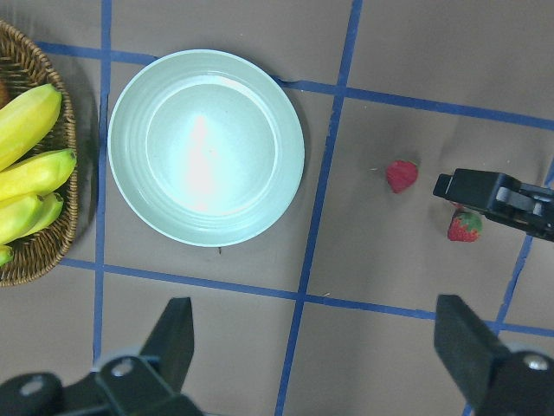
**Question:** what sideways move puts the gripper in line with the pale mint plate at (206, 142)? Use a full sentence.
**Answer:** Centering the tool tip on the pale mint plate calls for a sideways translation of 3.8 in left.

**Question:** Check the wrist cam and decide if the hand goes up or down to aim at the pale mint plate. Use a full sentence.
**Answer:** Aiming the end effector at the pale mint plate requires, in the camera image, a move up.

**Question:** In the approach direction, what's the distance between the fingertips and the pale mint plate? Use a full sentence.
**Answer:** Along the gripper's pointing direction, the pale mint plate lies ahead of the fingertips by 10.8 in.

